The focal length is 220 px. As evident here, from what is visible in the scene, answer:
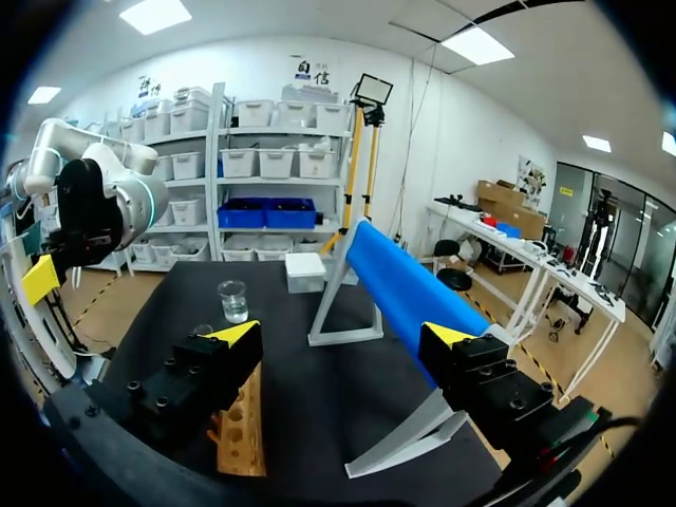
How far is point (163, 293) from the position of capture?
49.3cm

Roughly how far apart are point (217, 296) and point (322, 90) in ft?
7.411

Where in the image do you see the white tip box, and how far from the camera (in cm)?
[307, 273], 59.3 cm

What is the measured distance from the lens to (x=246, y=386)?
0.235 meters

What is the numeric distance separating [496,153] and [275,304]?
3.777 meters

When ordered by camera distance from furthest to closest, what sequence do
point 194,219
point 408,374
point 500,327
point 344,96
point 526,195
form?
point 526,195 > point 344,96 > point 194,219 > point 408,374 > point 500,327

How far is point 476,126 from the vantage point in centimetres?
246.4

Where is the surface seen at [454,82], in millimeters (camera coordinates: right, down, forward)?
(1542, -2244, 2157)

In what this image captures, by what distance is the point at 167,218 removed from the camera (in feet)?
5.194

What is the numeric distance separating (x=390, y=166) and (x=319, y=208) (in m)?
0.947

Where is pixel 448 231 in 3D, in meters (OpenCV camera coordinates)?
(1.481, -0.202, 2.872)

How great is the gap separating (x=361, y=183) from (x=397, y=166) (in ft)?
1.649

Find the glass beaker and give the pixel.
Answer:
(231,300)

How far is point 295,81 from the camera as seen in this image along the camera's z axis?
1.830 meters

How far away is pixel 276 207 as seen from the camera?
2042 mm

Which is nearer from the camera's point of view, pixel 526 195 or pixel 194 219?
pixel 194 219

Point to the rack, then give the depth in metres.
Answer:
(238, 424), 0.178 metres

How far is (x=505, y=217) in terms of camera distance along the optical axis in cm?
243.9

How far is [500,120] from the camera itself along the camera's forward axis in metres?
2.500
